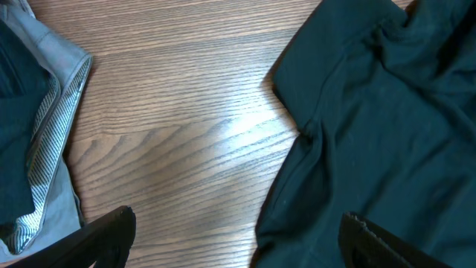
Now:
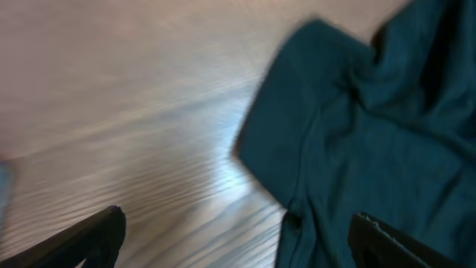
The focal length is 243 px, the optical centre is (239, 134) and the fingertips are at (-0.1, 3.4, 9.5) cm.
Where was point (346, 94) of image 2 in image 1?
[371, 51]
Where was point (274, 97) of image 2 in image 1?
[309, 42]
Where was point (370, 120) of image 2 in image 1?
[386, 77]
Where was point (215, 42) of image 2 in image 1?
out of view
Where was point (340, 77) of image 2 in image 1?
[369, 35]
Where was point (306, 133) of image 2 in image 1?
[330, 76]
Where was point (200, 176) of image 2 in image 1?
[235, 97]
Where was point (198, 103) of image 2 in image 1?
[245, 37]
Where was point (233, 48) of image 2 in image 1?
out of view
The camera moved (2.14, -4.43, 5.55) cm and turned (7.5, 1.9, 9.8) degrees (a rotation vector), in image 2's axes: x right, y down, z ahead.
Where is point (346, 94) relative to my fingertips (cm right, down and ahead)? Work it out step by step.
In image 1: (371, 51)
Lens distortion: small
Without the rotation = (371, 51) rotated by (-7.5, -1.9, -9.8) degrees = (343, 67)
Disparity in y = 67 − 94 = -27 px
Pixels from centre = 67 − 134 = -67 px
Depth = (focal length × move down − pixels from centre × move ahead) ÷ disparity = (243 × (-4.43) − (-67) × 5.55) ÷ (-27) = (-1076.49 − (-371.85)) ÷ (-27) = -704.64 ÷ (-27) = 26.1 cm
Right of the camera = (x − centre x) × depth ÷ focal length = (346 − 239) × 26.1 ÷ 243 = 11.5 cm
Down from the camera = (y − centre y) × depth ÷ focal length = (94 − 134) × 26.1 ÷ 243 = -4.3 cm
Offset = (right, down, depth) − fingertips = (11.5, -4.3, 26.1) − (-0.1, 3.4, 9.5) = (11.6, -7.7, 16.6) cm
Between the fingers? no
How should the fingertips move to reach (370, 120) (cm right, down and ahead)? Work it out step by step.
In image 1: (386, 77)
Lens distortion: small
Without the rotation = (386, 77) rotated by (-7.5, -1.9, -9.8) degrees = (363, 88)
Disparity in y = 88 − 120 = -32 px
Pixels from centre = 88 − 134 = -46 px
Depth = (focal length × move down − pixels from centre × move ahead) ÷ disparity = (243 × (-4.43) − (-46) × 5.55) ÷ (-32) = (-1076.49 − (-255.3)) ÷ (-32) = -821.19 ÷ (-32) = 25.7 cm
Right of the camera ≈ 14.0 cm
Down from the camera ≈ -1.5 cm
Offset = (right, down, depth) − fingertips = (14.0, -1.5, 25.7) − (-0.1, 3.4, 9.5) = (14.1, -4.9, 16.2) cm
Between the fingers? no
